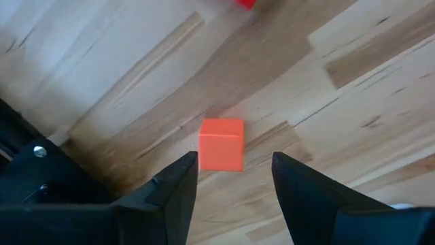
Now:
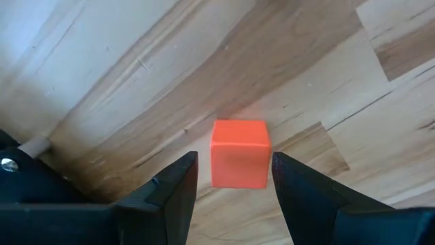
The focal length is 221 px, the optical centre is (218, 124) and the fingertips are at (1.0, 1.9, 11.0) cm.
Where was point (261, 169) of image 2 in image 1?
[239, 155]
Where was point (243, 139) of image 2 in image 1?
[224, 132]
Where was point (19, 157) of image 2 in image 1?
[47, 146]
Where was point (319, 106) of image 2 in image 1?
[285, 108]
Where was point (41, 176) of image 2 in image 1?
[64, 162]
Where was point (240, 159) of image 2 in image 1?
[222, 146]
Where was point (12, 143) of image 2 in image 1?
[39, 136]
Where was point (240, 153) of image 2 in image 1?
[221, 142]
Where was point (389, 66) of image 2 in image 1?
[335, 78]
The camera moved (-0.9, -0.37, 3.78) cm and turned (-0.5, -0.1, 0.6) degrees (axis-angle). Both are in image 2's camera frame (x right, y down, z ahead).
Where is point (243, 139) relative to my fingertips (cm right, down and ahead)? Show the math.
Same point in image 1: (224, 132)
Lens distortion: small
Without the rotation = (224, 132) rotated by (0.5, 0.1, -0.6) degrees = (224, 130)
Disparity in x = 224 - 243 = -19 px
Pixels from centre = 224 - 218 = 6 px
Depth = (focal length * move right - pixels from centre * move ahead) / disparity = (221 * (-0.9) - 6 * 3.78) / (-19) = (-198.9 - 22.68) / (-19) = -221.58 / (-19) = 11.7 cm
Right of the camera = (x - centre x) * depth / focal length = (243 - 218) * 11.7 / 221 = 1.3 cm
Down from the camera = (y - centre y) * depth / focal length = (139 - 124) * 11.7 / 221 = 0.8 cm
From the fingertips = (right, down, depth) - fingertips = (1.3, 0.8, 11.7) - (1.0, 1.9, 11.0) = (0.3, -1.1, 0.7) cm
Between the fingers? maybe
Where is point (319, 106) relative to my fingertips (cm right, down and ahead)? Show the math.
Same point in image 1: (285, 108)
Lens distortion: small
Without the rotation = (285, 108) rotated by (0.5, 0.1, -0.6) degrees = (285, 105)
Disparity in x = 285 - 319 = -34 px
Pixels from centre = 285 - 218 = 67 px
Depth = (focal length * move right - pixels from centre * move ahead) / disparity = (221 * (-0.9) - 67 * 3.78) / (-34) = (-198.9 - 253.26) / (-34) = -452.16 / (-34) = 13.3 cm
Right of the camera = (x - centre x) * depth / focal length = (319 - 218) * 13.3 / 221 = 6.1 cm
Down from the camera = (y - centre y) * depth / focal length = (106 - 124) * 13.3 / 221 = -1.1 cm
From the fingertips = (right, down, depth) - fingertips = (6.1, -1.1, 13.3) - (1.0, 1.9, 11.0) = (5.1, -3.0, 2.3) cm
Between the fingers? no
